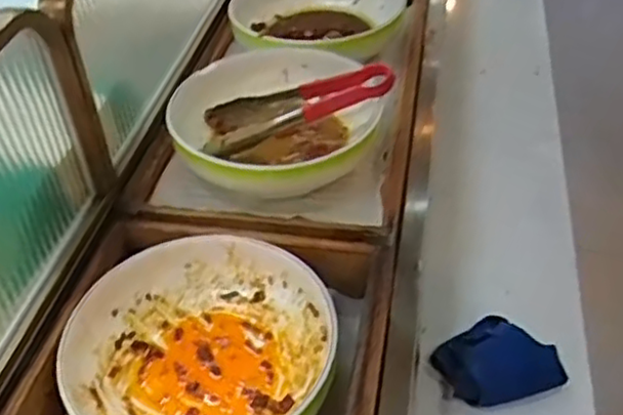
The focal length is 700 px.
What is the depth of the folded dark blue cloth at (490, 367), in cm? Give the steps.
Endpoints: (448, 389), (554, 345)
Actual size ~ 13.2 cm
Size in pixels = sqrt((554 - 448)**2 + (389 - 345)**2) = 115 px
Depth = focal length * actual size / size in pixels = 700 * 13.2 / 115 = 80.3 cm
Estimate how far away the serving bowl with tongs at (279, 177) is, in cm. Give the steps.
Endpoints: (164, 118), (383, 116)
Actual size ~ 25.8 cm
Size in pixels = sqrt((383 - 164)**2 + (118 - 116)**2) = 219 px
Depth = focal length * actual size / size in pixels = 700 * 25.8 / 219 = 82.5 cm
